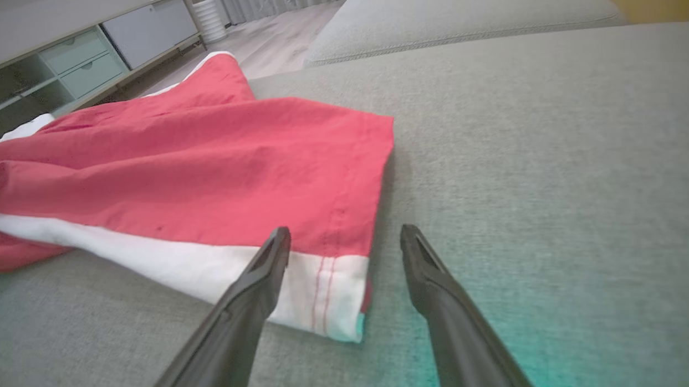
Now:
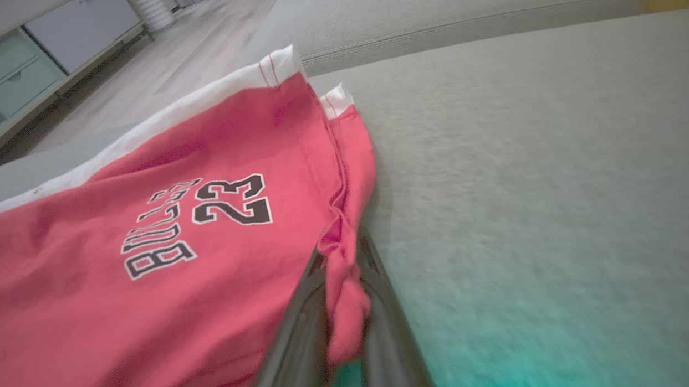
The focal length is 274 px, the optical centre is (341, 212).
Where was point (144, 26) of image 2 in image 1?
[200, 37]
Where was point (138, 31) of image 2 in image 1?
[194, 40]
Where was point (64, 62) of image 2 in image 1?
[129, 58]
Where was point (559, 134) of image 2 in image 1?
[523, 67]
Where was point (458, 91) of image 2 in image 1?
[470, 53]
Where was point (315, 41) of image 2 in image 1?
[367, 42]
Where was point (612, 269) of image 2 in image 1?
[535, 106]
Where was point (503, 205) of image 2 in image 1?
[486, 90]
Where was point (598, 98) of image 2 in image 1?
[551, 54]
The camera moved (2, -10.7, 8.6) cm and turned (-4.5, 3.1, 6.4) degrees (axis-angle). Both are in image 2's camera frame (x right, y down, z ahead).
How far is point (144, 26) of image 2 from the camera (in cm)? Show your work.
In image 1: (200, 37)
Lens distortion: too large to triangulate
Depth by eye ≈ 226.3 cm
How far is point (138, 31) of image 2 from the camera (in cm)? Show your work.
In image 1: (194, 40)
Lens distortion: too large to triangulate
Depth by eye ≈ 224.3 cm
